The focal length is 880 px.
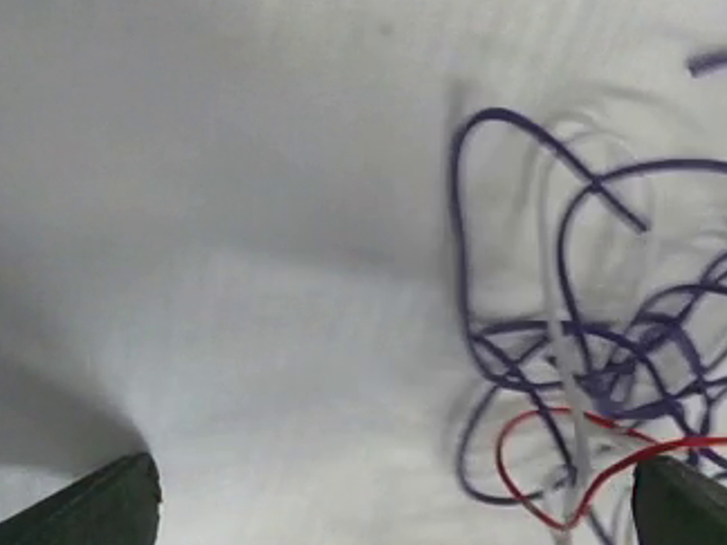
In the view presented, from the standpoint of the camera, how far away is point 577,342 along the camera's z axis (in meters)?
0.178

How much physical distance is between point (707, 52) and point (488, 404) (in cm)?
7.7

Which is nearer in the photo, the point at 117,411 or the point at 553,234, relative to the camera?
the point at 117,411

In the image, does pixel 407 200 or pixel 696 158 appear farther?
pixel 696 158

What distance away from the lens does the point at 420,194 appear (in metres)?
0.143

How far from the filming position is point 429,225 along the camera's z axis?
0.148 meters

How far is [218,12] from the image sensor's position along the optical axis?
116mm

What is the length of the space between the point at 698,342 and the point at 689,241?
3.1 centimetres

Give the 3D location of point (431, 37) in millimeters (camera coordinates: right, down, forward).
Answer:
(10, -34, 131)

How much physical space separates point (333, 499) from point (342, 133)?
0.076 metres

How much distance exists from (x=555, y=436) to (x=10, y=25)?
0.136m

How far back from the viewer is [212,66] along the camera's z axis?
11.9cm

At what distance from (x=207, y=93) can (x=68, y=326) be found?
0.039 meters

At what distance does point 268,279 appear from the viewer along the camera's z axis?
0.139 m

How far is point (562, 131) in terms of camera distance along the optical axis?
0.149 m

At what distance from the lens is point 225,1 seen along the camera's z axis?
116 millimetres

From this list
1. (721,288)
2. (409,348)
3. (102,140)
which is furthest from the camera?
(721,288)

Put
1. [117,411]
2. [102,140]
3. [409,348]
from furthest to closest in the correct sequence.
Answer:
[409,348]
[117,411]
[102,140]

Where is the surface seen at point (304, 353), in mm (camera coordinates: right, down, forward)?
(-10, 14, 150)

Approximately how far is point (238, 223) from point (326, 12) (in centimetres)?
3.2

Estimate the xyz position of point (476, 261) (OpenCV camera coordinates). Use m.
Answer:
(0.020, -0.002, 0.156)

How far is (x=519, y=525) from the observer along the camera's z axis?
204 mm

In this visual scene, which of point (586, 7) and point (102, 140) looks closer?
point (102, 140)
